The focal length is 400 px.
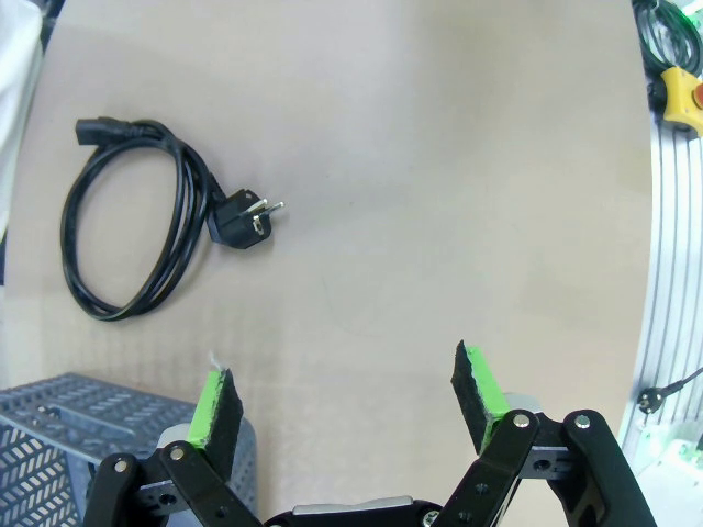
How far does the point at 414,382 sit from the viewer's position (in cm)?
28.0

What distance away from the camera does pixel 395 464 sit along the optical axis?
28.2 cm

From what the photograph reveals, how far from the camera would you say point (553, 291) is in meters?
0.274

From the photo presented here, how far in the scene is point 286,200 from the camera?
280 millimetres

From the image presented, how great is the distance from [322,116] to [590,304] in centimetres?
25.0

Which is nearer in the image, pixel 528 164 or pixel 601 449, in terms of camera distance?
pixel 601 449

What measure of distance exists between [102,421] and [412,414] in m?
0.220

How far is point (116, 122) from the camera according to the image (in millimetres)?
259

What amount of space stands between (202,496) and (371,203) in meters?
0.230

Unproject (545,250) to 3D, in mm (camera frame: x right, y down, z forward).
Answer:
(144, -14, 274)

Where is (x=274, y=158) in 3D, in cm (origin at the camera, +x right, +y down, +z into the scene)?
(-5.7, -8.1, 28.0)

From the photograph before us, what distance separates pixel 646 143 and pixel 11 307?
617 mm

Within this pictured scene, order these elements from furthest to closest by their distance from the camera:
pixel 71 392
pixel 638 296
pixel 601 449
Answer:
pixel 638 296
pixel 71 392
pixel 601 449

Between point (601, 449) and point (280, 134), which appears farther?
point (280, 134)

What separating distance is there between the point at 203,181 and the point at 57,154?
17.6 centimetres

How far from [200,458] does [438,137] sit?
0.256m

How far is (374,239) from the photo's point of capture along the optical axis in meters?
0.279

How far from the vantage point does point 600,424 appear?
0.087 metres

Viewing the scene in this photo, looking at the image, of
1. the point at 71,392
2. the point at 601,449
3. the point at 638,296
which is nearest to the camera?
the point at 601,449

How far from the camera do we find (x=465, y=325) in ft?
0.910

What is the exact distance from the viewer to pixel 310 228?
280 millimetres

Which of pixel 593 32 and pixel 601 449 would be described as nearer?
pixel 601 449

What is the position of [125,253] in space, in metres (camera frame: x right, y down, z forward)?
(-0.183, -0.013, 0.287)
